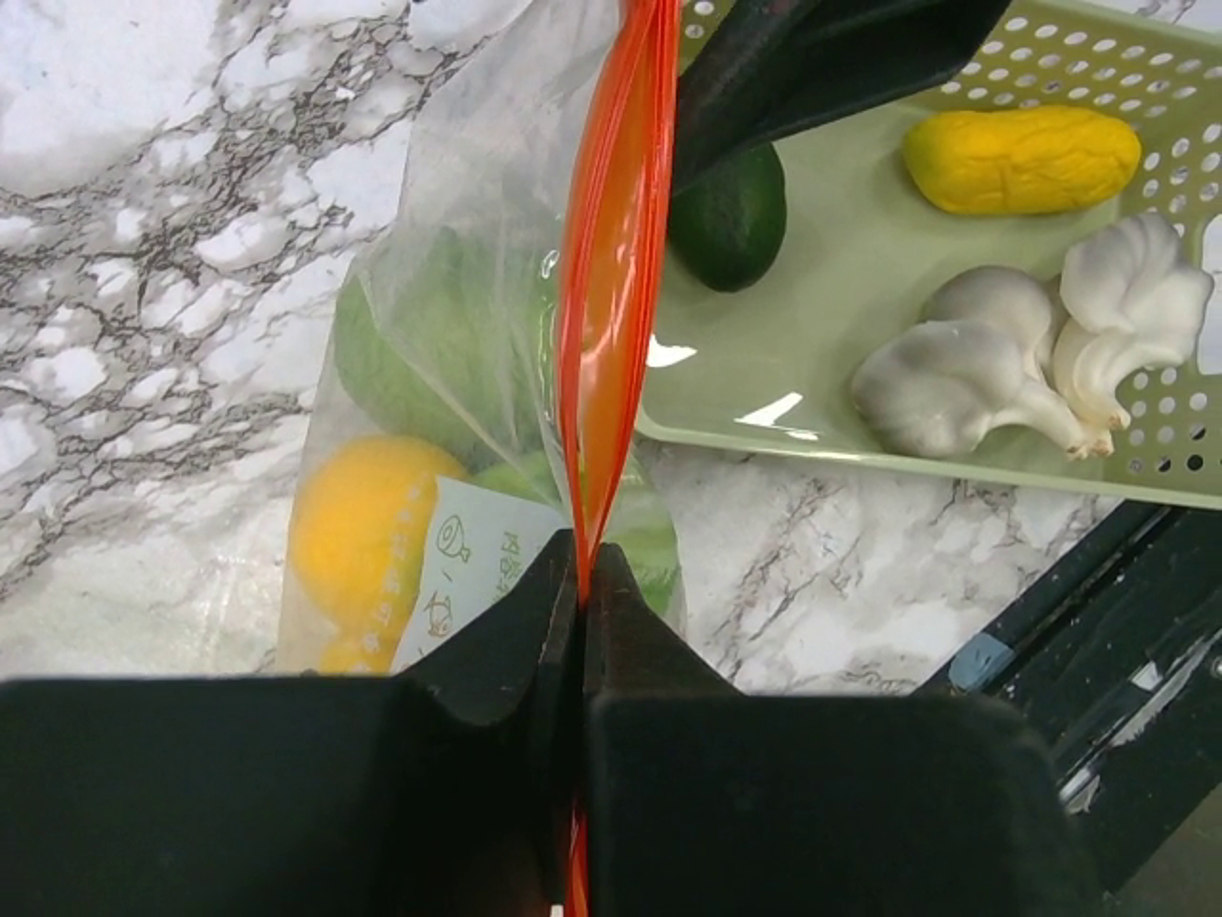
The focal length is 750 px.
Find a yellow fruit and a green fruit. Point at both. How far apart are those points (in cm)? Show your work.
Yellow fruit: at (1051, 157), depth: about 35.1 cm
Green fruit: at (728, 220), depth: about 31.6 cm
Offset in the image plane: about 16.5 cm
Depth offset = 35.1 - 31.6 = 3.5 cm
Distance = sqrt(offset in the image plane^2 + depth offset^2) = sqrt(16.5^2 + 3.5^2) = 16.9 cm
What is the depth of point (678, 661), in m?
0.085
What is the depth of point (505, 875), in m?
0.064
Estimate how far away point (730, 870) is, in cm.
2.8
